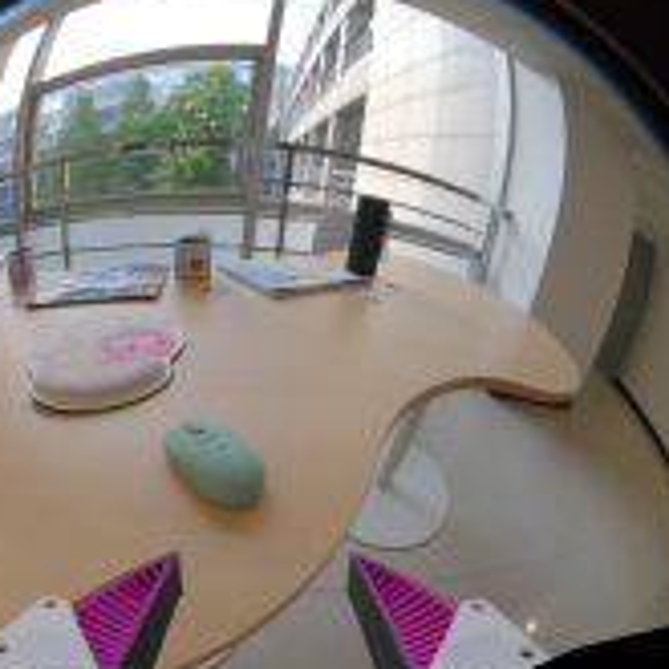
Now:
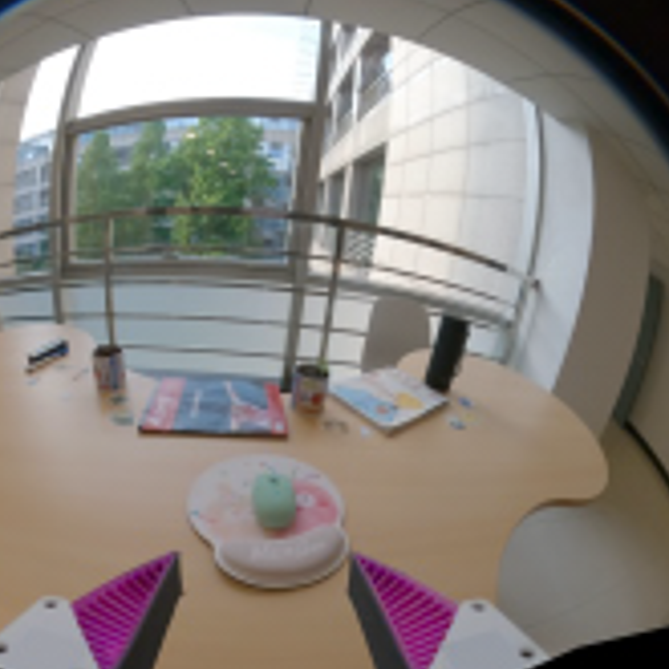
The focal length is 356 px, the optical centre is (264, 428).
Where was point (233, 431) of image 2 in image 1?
[106, 297]
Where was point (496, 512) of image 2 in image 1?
[397, 370]
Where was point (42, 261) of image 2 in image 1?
[8, 210]
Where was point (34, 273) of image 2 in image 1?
[0, 222]
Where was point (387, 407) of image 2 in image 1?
[283, 277]
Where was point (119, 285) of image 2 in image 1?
[75, 222]
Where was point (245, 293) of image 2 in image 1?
[196, 220]
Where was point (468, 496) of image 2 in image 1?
[358, 351]
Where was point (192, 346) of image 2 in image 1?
hidden
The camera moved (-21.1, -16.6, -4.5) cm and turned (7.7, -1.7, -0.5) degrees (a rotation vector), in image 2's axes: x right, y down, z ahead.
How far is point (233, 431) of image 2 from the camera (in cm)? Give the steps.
In image 1: (106, 297)
Lens distortion: too large to triangulate
Depth ≈ 64.3 cm
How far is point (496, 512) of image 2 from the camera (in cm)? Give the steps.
In image 1: (397, 370)
Lens distortion: too large to triangulate
Depth ≈ 51.7 cm
